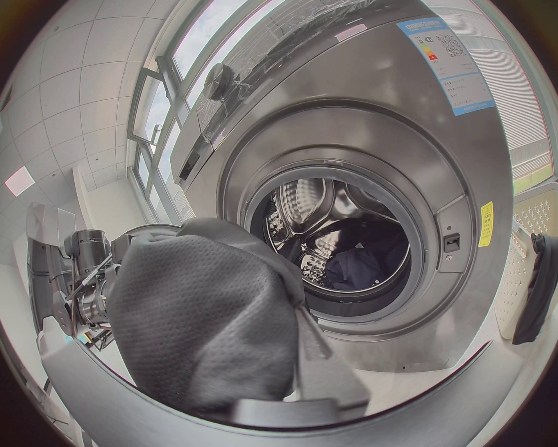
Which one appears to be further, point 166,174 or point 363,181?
point 166,174

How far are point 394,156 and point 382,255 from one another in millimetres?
322

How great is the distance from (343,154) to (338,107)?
51 millimetres

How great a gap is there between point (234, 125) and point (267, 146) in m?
0.062

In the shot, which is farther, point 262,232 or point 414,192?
point 262,232

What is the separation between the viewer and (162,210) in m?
2.492

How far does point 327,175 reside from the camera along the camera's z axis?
6.62 inches

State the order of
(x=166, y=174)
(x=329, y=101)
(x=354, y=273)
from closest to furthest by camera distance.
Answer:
(x=329, y=101), (x=354, y=273), (x=166, y=174)

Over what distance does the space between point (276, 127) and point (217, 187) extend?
0.165 m

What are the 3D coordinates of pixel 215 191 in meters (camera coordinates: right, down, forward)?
(-0.131, -0.065, 0.289)

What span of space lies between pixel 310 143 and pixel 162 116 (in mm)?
2469

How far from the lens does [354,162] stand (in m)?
0.150

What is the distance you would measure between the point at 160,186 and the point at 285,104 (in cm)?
292.6

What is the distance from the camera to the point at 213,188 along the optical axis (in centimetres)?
28.8

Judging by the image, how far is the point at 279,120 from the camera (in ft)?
0.548

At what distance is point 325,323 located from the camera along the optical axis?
0.309 meters

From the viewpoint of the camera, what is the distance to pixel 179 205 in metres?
2.181

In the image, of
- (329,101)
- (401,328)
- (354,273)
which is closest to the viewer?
(329,101)

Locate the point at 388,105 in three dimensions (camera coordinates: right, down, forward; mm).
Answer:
(104, -112, 101)

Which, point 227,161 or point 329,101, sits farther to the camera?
point 227,161

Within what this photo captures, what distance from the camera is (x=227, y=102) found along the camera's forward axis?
17.5 centimetres

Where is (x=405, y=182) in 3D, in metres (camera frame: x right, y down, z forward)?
(0.136, -0.043, 0.130)

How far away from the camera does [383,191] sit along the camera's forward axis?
14.3cm
